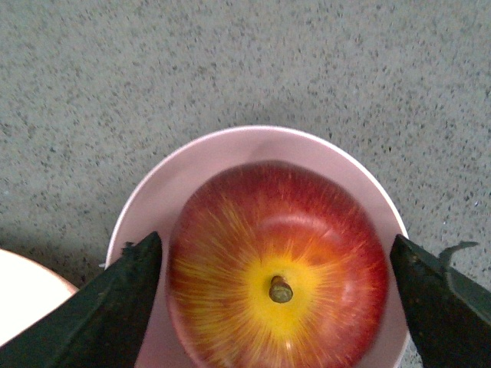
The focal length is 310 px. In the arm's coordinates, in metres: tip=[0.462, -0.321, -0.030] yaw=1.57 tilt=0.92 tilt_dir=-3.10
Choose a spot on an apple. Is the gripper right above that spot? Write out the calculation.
Apple: at (278, 288)
Spot straight below the gripper: (276, 244)
Offset right in the picture ≈ -0.001 m
Offset up in the picture ≈ -0.015 m
Picture right, in the arm's axes = (cos(yaw), sin(yaw)) = (cos(1.57), sin(1.57)) = (0.001, 1.000)
Picture up, in the arm's axes = (-sin(yaw), cos(yaw)) = (-1.000, 0.001)
Move = offset right × picture right + offset up × picture up = -0.001 × (0.001, 1.000) + (-0.015) × (-1.000, 0.001) = (0.015, -0.001) m
Goal = tip + move = (0.462, -0.321) + (0.015, -0.001) = (0.477, -0.322) m
Distance to move = √(0.015² + (-0.001)²) = 0.015 m
Lined up (within 0.02 m)? 0.015 < 0.02, so yes
